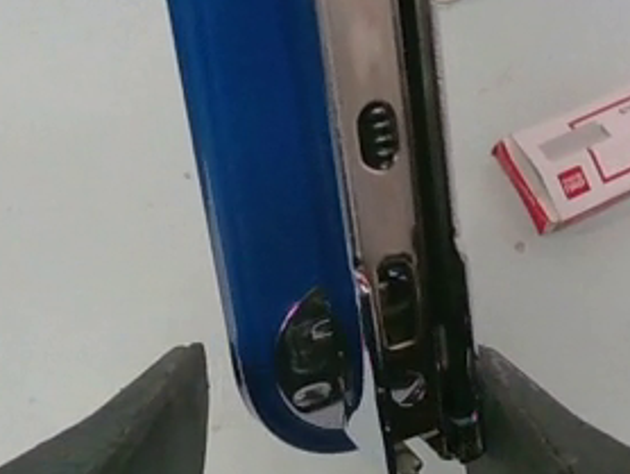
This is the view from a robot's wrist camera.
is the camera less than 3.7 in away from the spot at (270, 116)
Nope

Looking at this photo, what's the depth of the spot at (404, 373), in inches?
Maybe 5.2 in.

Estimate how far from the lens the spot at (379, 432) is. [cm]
It's about 13.5 cm away.

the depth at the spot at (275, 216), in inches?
Estimated at 5.2 in.

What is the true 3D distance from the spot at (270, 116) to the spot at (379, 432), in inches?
About 2.0 in apart.

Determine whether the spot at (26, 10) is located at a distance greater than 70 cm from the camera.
Nope

